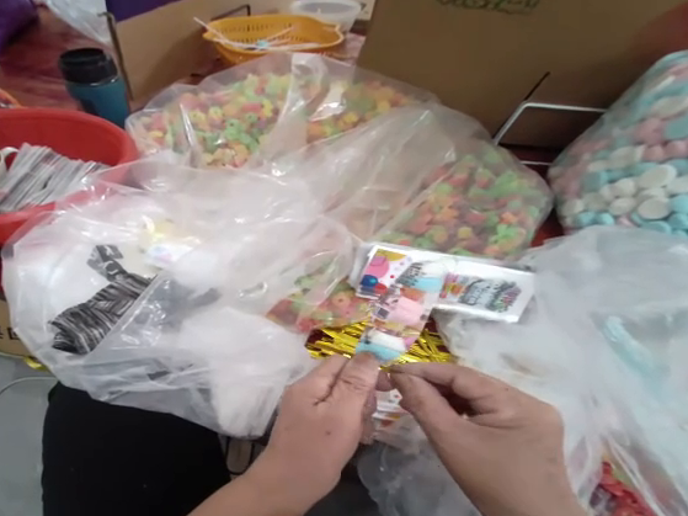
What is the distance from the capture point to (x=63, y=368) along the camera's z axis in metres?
0.240

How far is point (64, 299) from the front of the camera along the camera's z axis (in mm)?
285

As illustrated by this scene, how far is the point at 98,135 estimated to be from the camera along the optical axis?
1.533ft

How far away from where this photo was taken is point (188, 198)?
37.7 centimetres

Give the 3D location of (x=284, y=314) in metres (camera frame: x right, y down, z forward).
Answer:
(-0.055, 0.070, 0.351)

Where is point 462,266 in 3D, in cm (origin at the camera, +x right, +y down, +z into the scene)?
(10.0, 1.4, 38.0)

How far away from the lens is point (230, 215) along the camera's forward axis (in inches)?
14.75

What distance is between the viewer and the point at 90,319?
0.883ft

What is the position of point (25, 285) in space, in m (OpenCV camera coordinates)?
(-0.260, 0.026, 0.270)

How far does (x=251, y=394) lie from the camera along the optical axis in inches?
10.53

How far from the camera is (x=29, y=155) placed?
446 mm

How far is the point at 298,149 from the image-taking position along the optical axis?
51.3 cm
